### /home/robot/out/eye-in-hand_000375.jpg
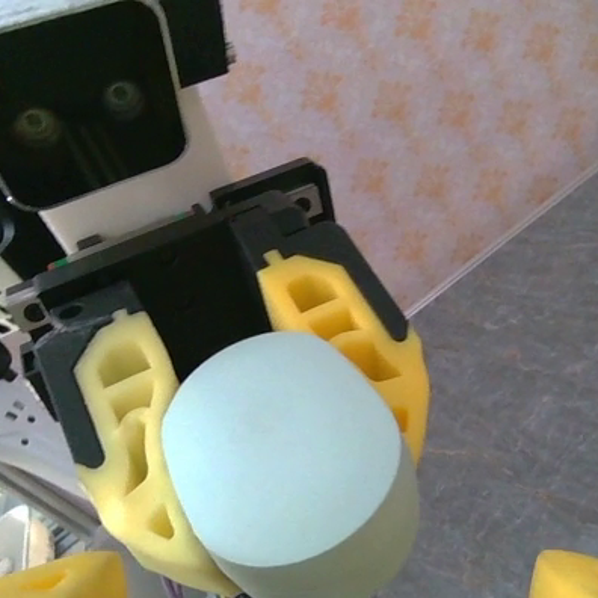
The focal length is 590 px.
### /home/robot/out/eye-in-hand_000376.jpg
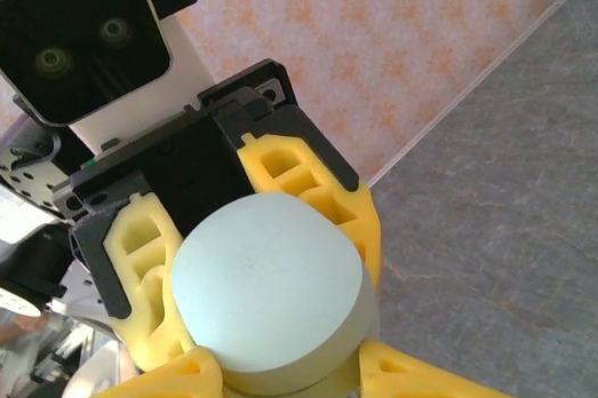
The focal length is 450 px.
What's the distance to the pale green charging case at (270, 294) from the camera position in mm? ~90 millimetres.
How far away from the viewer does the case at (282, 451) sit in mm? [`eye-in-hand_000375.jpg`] ~99 millimetres.
